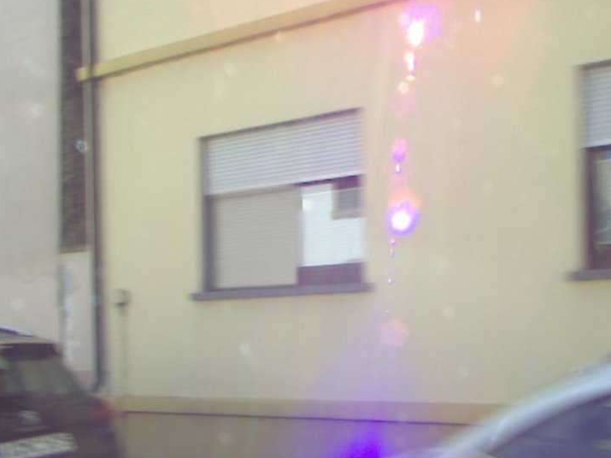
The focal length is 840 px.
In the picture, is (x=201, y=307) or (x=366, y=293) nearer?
(x=366, y=293)

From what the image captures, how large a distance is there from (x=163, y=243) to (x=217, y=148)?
1013 millimetres

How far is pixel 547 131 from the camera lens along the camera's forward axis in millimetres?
5911

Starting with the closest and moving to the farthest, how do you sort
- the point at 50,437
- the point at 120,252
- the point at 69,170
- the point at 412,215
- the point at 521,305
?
the point at 50,437 < the point at 521,305 < the point at 412,215 < the point at 120,252 < the point at 69,170

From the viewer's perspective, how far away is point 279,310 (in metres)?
7.20

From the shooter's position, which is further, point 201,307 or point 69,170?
point 69,170

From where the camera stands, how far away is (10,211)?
9.59 m

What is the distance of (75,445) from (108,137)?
169 inches

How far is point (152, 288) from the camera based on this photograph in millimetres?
8110

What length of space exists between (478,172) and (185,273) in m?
3.05

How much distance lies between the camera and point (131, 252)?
8344 millimetres

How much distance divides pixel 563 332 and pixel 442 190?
4.56 feet

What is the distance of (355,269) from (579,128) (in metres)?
2.10

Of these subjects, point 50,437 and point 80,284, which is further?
point 80,284

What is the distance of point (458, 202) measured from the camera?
6.26m

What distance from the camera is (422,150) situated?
6.49 meters

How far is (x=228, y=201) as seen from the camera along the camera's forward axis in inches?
319

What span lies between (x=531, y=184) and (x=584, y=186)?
0.38m

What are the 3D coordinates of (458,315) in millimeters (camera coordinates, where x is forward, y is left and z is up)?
(6194, -1153, -620)

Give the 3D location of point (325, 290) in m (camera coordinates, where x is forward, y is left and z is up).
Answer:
(6.84, -0.17, -0.48)

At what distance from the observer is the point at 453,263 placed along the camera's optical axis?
6.24 metres

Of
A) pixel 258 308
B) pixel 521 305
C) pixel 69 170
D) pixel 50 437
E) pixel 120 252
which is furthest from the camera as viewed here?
pixel 69 170

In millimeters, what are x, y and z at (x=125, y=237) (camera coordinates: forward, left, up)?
(8404, 1737, -104)
